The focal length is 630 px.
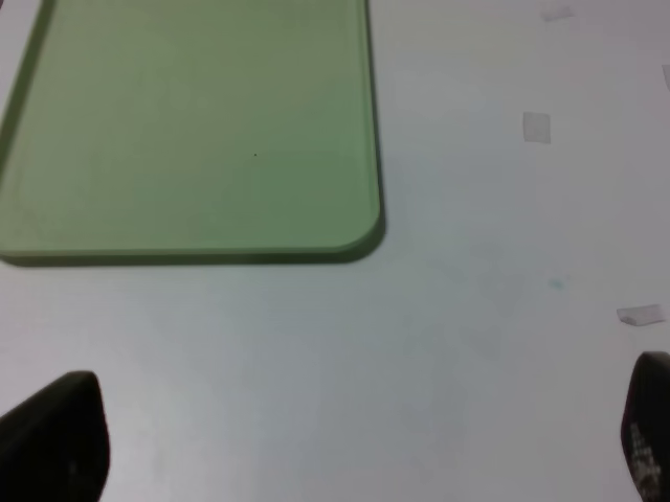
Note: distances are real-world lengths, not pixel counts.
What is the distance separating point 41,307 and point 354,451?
0.210 metres

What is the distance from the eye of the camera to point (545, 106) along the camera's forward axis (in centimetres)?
49.8

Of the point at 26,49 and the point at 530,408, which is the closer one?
the point at 530,408

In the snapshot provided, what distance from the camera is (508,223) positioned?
438 mm

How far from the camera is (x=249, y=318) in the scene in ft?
1.297

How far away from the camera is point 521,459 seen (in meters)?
0.353

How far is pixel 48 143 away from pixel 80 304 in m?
0.136

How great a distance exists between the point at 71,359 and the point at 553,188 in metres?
0.337

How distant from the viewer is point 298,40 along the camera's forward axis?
52.7 centimetres

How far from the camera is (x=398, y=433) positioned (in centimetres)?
35.9

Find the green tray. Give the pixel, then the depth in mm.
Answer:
[366,126], 478 mm

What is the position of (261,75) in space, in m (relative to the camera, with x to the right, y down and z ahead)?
(-0.058, -0.136, 0.504)

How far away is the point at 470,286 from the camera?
0.411 metres

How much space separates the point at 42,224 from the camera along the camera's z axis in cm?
42.5

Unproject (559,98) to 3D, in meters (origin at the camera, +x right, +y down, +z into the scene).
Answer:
(0.176, -0.117, 0.502)

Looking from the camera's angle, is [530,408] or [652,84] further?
[652,84]

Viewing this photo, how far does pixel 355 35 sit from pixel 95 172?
237 mm

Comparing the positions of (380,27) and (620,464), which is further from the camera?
(380,27)
